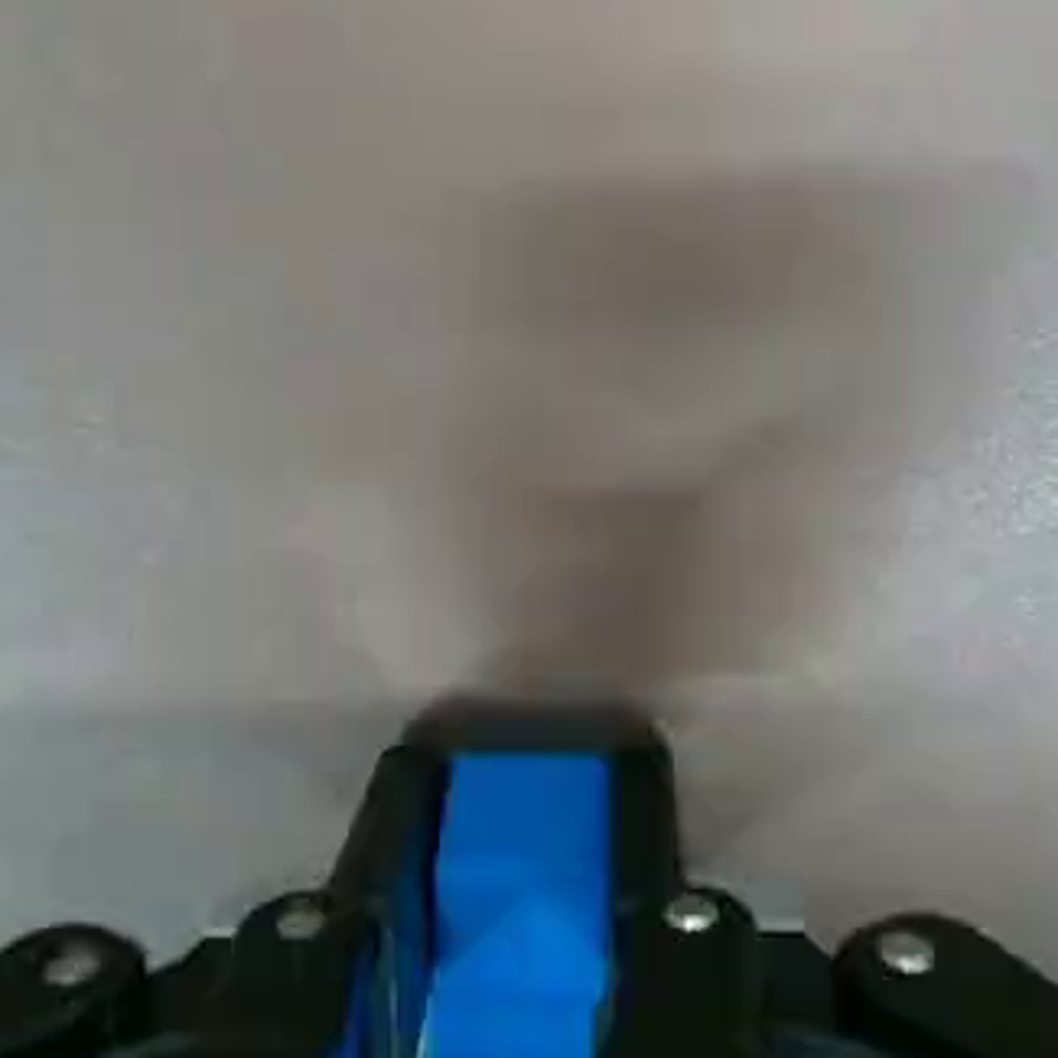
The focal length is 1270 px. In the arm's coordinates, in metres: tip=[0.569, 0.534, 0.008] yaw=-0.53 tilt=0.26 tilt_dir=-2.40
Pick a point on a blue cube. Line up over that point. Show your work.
Blue cube: at (522, 922)
Going straight down, the gripper lands at: (530, 801)
Gap right in the picture ≈ 0.003 m
Gap up in the picture ≈ 0.012 m (as if seen from straight overhead; perspective puts the point's pixel below the landing spot)
Picture right, in the arm's axes = (cos(yaw), sin(yaw)) = (cos(-0.53), sin(-0.53)) = (0.863, -0.506)
Picture up, in the arm's axes = (-sin(yaw), cos(yaw)) = (0.506, 0.863)
Move = gap right × picture right + gap up × picture up = 0.003 × (0.863, -0.506) + 0.012 × (0.506, 0.863) = (0.009, 0.009) m
Goal = tip + move = (0.569, 0.534) + (0.009, 0.009) = (0.578, 0.543) m
Length of the move = √(0.009² + 0.009²) = 0.013 m
Already lined up (within 0.02 m)? 0.013 < 0.02, so yes
